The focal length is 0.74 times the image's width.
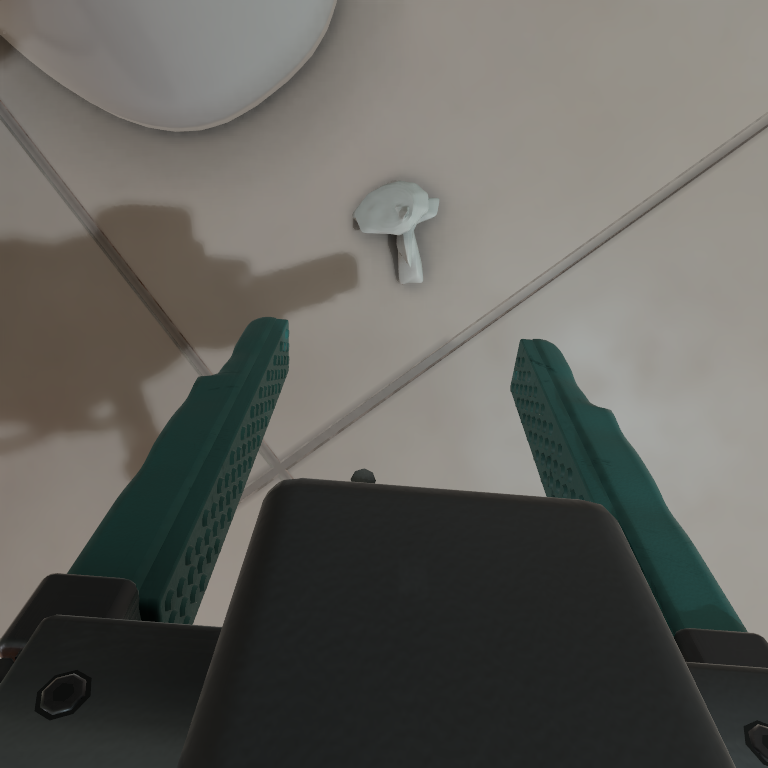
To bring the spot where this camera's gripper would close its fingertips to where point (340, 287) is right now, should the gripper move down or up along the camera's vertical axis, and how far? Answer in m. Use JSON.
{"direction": "up", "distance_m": 0.044}

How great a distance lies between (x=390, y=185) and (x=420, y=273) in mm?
48

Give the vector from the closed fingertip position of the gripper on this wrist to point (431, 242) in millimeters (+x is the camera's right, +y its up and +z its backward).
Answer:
(20, 67, -139)

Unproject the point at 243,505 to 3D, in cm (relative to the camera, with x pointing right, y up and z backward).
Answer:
(-8.1, -7.0, -32.9)

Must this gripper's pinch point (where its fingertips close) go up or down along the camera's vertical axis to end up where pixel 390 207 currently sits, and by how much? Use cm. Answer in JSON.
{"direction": "up", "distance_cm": 8.0}

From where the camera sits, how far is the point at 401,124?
0.298m

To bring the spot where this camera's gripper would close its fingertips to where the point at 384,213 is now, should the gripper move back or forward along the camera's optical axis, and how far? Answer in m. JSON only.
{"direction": "forward", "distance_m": 0.121}

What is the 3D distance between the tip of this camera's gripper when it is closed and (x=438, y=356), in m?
0.151

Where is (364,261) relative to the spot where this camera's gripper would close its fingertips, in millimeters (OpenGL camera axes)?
(-16, 57, -140)

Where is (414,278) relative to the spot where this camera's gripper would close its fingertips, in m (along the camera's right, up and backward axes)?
(0.011, 0.046, -0.129)

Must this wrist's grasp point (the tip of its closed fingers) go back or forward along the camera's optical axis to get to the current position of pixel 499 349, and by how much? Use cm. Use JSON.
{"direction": "forward", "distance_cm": 14.7}

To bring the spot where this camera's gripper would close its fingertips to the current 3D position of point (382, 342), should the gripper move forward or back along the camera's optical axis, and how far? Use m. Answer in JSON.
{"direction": "forward", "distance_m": 0.147}

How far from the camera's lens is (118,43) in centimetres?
21.6

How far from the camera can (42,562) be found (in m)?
0.335

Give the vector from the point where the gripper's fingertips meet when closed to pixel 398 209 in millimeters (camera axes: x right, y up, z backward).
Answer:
(2, 78, -116)

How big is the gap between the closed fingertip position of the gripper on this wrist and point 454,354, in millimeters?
151

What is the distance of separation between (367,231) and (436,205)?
0.037 m

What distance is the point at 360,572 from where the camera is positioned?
0.041 metres

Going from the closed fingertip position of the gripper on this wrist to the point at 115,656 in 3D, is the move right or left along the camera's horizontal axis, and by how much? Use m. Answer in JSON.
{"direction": "left", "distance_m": 0.032}

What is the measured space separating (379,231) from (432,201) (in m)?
0.031
